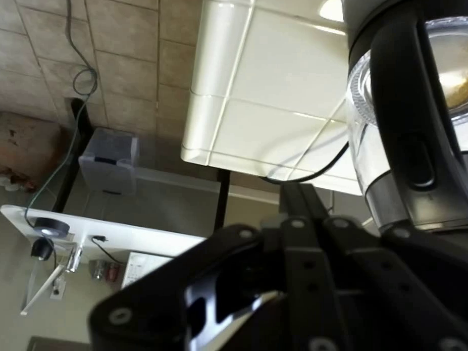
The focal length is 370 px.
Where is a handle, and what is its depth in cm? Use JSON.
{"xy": [412, 114], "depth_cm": 23.4}
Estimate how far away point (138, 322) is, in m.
0.083
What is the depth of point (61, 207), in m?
2.160
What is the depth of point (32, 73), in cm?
197.1
